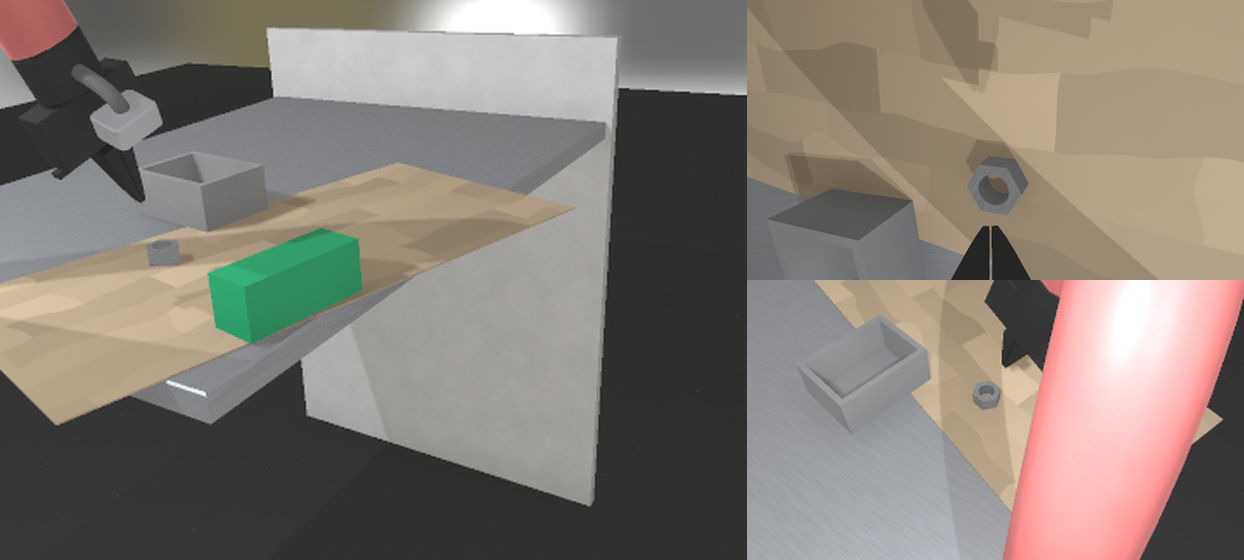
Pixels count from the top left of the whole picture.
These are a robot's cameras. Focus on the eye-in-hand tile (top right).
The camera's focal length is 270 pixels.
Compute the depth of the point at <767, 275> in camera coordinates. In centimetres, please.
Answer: 35.0 centimetres
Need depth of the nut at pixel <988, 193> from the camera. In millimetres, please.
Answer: 179 millimetres
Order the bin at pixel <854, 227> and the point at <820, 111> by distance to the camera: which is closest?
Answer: the bin at pixel <854, 227>
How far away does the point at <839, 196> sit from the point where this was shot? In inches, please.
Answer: 9.2 inches
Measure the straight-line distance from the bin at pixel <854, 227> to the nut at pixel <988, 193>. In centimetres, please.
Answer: 9.6 centimetres
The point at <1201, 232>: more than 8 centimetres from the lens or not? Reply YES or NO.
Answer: YES
